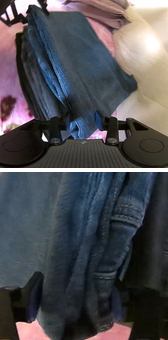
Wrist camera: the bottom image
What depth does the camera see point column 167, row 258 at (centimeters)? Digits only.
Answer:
14.4
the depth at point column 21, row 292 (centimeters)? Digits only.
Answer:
10.4
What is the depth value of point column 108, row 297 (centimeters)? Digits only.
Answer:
12.0
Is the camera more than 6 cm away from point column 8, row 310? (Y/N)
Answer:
Y
